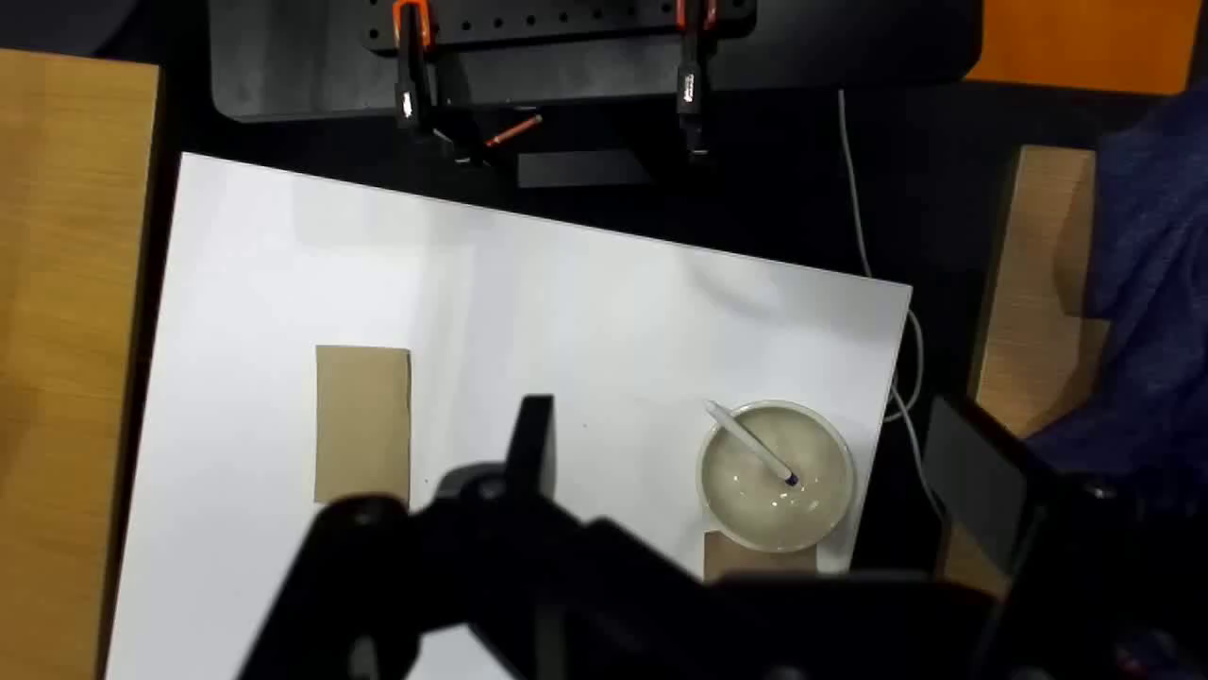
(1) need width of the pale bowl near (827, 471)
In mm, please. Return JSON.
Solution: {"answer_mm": 134}
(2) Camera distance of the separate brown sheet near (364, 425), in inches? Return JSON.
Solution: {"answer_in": 27.5}
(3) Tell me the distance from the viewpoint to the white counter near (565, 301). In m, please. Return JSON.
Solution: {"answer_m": 0.667}
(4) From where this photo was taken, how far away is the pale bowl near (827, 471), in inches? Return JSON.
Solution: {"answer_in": 24.1}
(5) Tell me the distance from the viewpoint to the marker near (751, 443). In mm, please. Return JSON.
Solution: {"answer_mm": 620}
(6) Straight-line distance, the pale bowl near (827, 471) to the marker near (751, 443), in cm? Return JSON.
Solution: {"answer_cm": 7.0}
